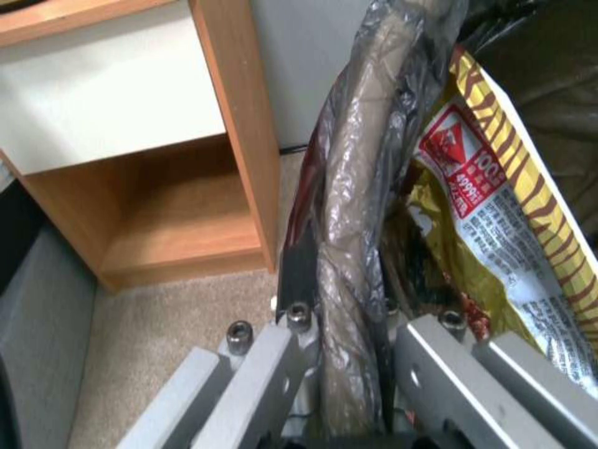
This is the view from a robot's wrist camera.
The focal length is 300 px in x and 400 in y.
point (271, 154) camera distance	0.742 metres
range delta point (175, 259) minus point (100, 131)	0.220 metres
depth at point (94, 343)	0.654 metres
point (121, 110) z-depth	0.415 metres
